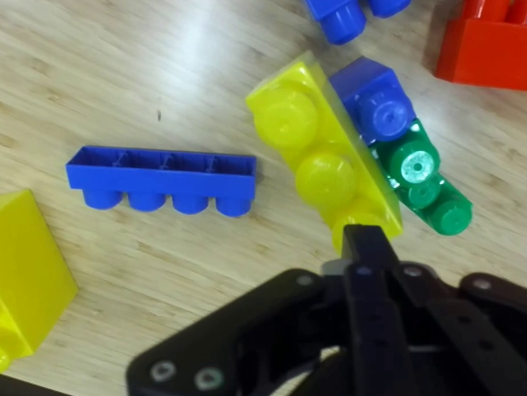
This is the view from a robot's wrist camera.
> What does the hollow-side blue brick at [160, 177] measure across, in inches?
1.7 in, roughly.
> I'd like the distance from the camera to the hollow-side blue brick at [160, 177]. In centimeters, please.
30.1 cm.
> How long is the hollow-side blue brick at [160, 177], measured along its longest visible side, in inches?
Roughly 5.1 in at its longest.
